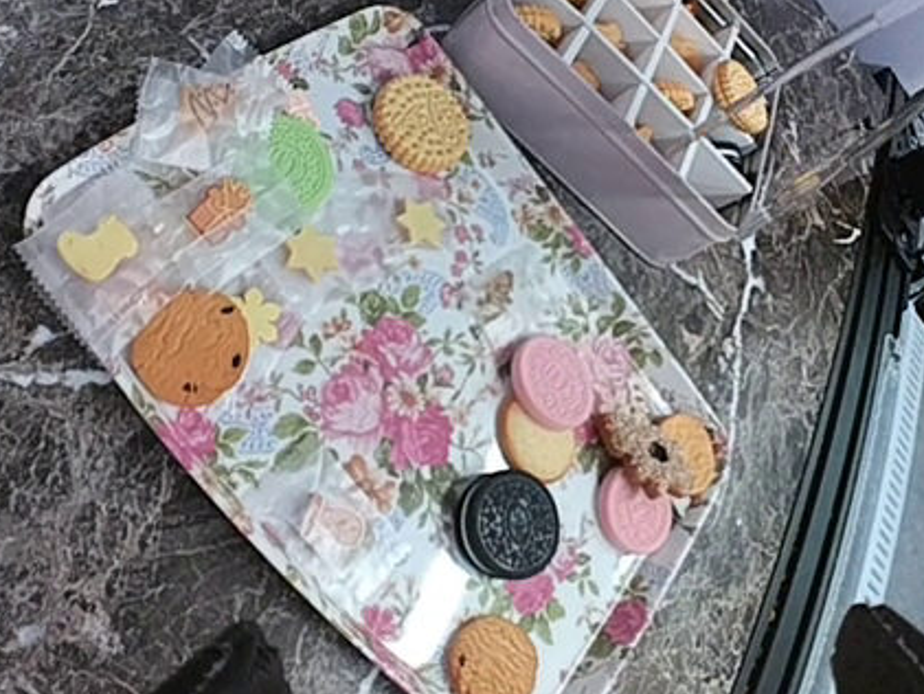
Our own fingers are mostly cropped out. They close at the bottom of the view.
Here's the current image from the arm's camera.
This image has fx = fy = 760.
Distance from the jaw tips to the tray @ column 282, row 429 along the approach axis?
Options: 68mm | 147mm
147mm
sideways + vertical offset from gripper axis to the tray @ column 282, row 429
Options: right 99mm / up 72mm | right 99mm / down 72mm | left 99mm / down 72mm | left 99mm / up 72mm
left 99mm / down 72mm
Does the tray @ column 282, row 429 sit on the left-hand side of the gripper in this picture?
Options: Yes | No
Yes
